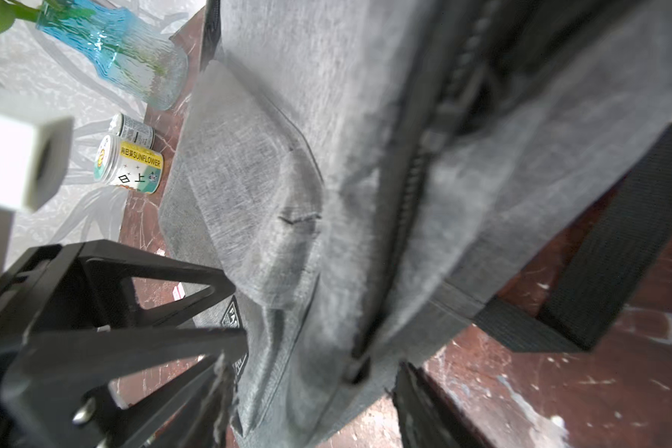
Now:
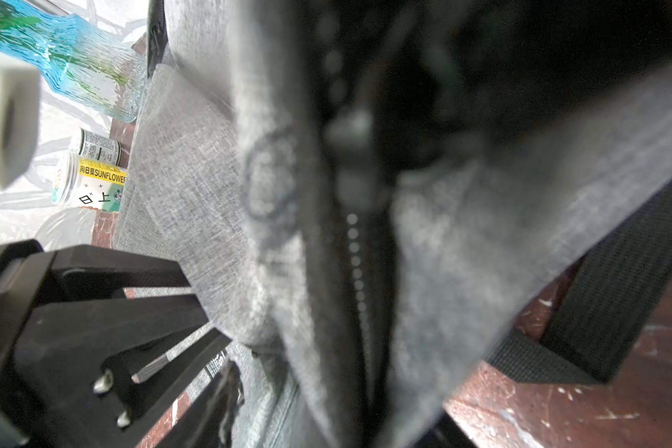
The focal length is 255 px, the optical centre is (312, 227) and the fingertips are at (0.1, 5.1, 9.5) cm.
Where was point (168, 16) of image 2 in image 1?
[223, 18]
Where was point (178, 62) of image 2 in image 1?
[228, 59]
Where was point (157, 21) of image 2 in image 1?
[211, 21]
